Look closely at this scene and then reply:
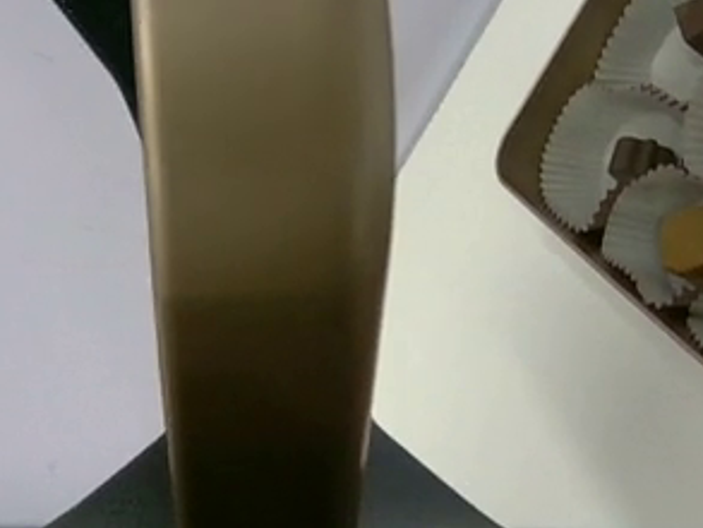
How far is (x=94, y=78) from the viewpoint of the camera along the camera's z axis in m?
0.550

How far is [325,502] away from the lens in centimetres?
6.4

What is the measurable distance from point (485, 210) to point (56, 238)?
27.3 centimetres

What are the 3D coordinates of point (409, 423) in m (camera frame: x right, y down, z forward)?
(0.032, 0.089, 0.533)

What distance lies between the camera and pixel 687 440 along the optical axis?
0.380m

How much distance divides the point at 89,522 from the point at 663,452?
344mm

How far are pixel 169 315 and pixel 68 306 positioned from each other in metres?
0.599

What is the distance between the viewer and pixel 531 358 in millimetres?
465

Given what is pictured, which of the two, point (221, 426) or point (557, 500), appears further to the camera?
point (557, 500)

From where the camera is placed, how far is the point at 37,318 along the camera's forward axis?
62.2cm

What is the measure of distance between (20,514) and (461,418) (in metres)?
0.392

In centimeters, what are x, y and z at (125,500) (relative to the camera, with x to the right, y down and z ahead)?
(-2.1, 2.2, 8.6)

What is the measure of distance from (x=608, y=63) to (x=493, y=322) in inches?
5.64

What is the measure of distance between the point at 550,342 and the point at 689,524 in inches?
4.58

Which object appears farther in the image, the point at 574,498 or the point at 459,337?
the point at 459,337

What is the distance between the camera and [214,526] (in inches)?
2.52

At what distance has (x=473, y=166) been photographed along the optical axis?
554mm

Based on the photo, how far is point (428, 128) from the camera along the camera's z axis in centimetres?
61.1

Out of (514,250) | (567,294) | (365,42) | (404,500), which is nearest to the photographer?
(365,42)

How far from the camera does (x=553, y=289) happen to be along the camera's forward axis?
469mm

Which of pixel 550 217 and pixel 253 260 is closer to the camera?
pixel 253 260

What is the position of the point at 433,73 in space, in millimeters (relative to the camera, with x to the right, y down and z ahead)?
(52, -124, 617)

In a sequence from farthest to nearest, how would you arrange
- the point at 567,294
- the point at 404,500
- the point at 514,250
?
the point at 514,250 > the point at 567,294 > the point at 404,500
